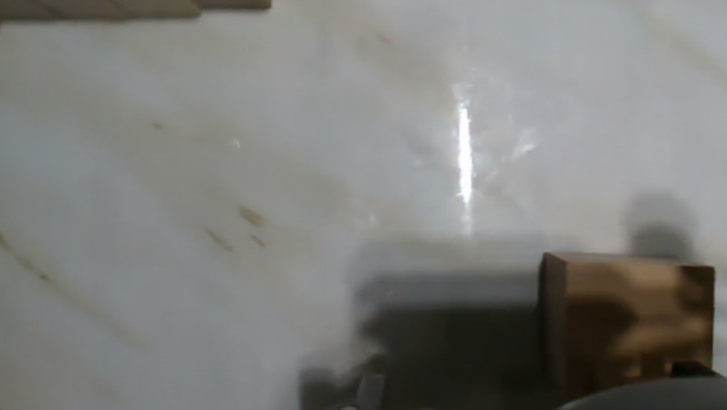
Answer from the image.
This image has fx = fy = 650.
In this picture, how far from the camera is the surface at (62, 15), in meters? Looks like 0.289 m.
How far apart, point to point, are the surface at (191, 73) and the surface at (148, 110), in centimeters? 2.5 cm or so.
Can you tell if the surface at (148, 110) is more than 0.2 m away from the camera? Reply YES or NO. YES
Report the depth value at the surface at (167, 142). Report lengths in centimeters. 28.8 cm.
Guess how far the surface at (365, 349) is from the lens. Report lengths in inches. Roughly 10.9 in.
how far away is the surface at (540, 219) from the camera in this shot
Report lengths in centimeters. 27.1 cm.
